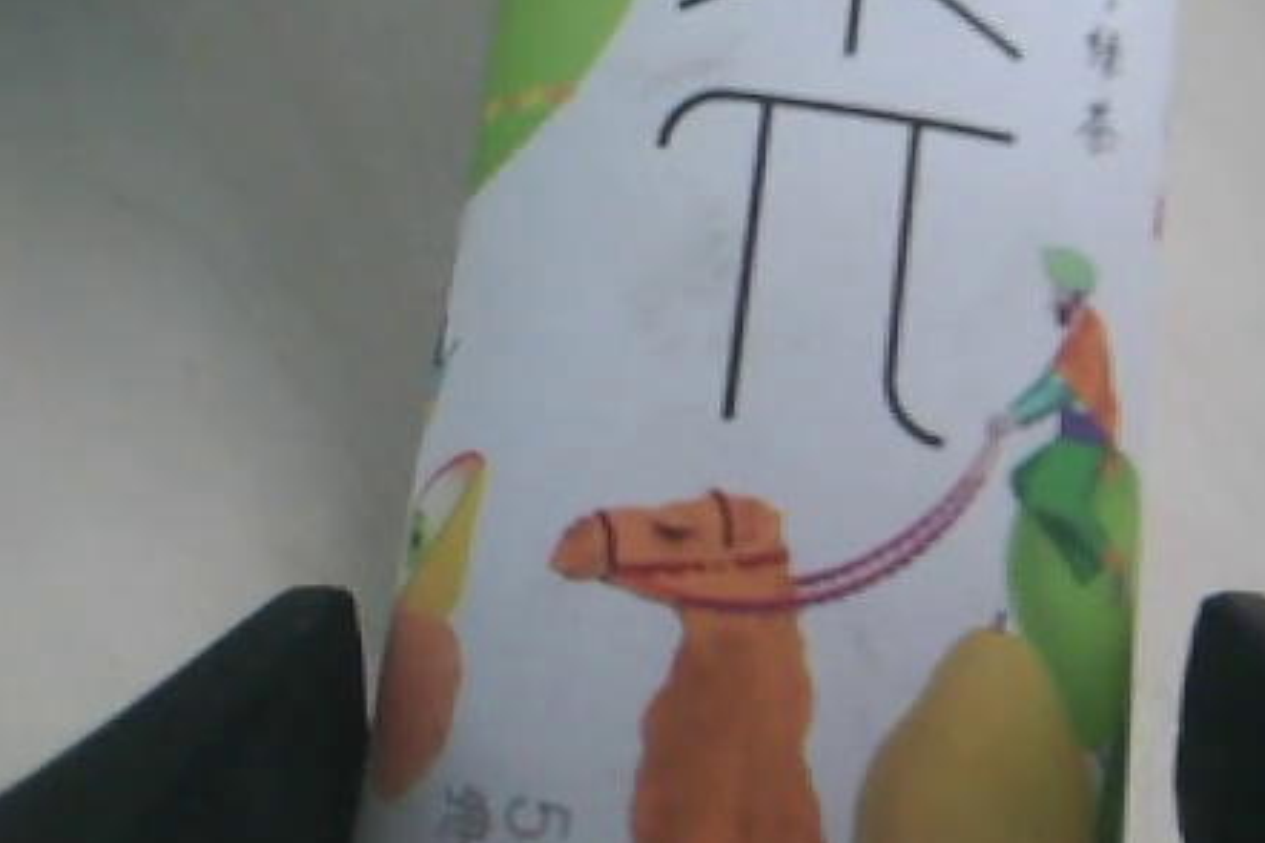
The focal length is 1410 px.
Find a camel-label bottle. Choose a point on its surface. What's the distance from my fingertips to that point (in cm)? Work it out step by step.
Where the fingertips would meet: at (787, 695), depth ≈ 12.0 cm
Camel-label bottle: at (807, 239), depth ≈ 10.5 cm
Ahead = object depth - fingertip depth = 10.5 - 12.0 = -1.5 cm
Right of the fingertips ≈ 0.1 cm
Down from the fingertips ≈ -3.8 cm
Total distance = √(ahead² + right² + down²) = √((-1.5)² + 0.1² + (-3.8)²) = 4.1 cm
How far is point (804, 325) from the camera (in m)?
0.10
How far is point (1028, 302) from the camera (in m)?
0.11
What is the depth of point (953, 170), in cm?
10.8
